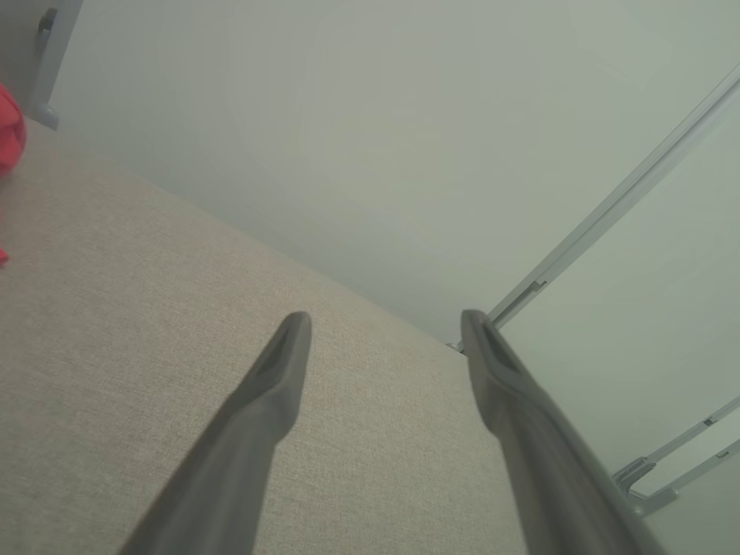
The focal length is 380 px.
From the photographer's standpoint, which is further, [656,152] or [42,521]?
[656,152]

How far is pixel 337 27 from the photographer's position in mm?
629

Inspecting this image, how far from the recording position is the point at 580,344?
1.01 meters

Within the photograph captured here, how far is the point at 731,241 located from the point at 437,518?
3.467ft

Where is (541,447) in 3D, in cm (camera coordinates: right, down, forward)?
(3.0, 2.9, 6.2)

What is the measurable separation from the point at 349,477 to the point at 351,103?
0.61 metres

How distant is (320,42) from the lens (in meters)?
0.64

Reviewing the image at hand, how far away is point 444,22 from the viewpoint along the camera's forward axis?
633 millimetres

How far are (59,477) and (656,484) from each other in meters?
1.73

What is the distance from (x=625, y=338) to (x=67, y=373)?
119.3 cm

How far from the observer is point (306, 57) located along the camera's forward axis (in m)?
0.65

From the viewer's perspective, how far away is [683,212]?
2.697ft

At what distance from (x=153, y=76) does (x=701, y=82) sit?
1.00 meters

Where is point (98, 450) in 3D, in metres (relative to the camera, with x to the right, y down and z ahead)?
(-0.140, 0.089, 0.194)

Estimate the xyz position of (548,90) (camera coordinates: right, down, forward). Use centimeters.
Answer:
(32.9, -34.4, 69.2)

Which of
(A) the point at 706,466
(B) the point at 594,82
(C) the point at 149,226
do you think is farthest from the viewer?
(A) the point at 706,466

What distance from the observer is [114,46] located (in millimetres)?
627

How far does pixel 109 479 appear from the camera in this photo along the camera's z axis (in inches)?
7.38

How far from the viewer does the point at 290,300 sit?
406 mm

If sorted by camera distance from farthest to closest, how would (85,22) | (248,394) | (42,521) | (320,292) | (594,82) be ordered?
(594,82) → (85,22) → (320,292) → (42,521) → (248,394)

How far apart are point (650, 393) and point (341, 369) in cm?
123.7

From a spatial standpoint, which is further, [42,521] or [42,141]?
[42,141]

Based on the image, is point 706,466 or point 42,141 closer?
point 42,141
